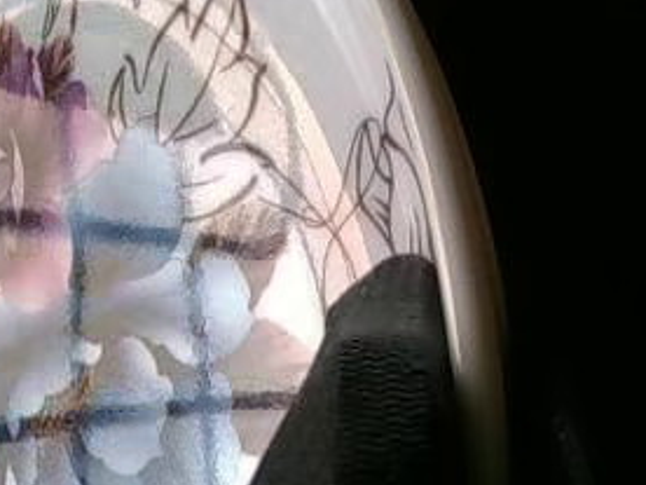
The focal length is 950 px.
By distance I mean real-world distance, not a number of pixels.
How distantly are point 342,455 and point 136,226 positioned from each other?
7.9cm

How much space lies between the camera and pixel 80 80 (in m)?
0.15

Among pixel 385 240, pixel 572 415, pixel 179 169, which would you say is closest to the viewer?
pixel 572 415

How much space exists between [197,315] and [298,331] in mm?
18

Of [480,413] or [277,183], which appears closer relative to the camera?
[480,413]

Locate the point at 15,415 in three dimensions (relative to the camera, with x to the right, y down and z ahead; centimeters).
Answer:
(-4.8, 2.7, 15.2)

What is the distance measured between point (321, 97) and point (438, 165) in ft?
0.13

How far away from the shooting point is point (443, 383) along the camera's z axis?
0.07 meters

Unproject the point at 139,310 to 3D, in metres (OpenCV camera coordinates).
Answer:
(-0.026, 0.010, 0.137)

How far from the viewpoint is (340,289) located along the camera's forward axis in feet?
0.37

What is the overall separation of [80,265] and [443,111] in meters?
0.08

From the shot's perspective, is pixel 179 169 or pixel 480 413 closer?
pixel 480 413

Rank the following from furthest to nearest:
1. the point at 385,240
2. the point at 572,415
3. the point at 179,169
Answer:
the point at 179,169
the point at 385,240
the point at 572,415

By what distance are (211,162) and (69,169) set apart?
0.100ft

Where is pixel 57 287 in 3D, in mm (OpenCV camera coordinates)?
(-40, 7, 148)

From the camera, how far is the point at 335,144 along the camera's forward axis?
0.11 metres

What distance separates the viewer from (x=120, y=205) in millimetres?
141

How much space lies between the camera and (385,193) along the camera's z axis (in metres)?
0.11

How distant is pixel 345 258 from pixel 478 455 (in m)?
0.04

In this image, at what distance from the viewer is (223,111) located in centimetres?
12.9

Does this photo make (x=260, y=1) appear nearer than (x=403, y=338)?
No

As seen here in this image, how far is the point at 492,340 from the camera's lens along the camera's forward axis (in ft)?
0.24

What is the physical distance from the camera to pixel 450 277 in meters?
0.07
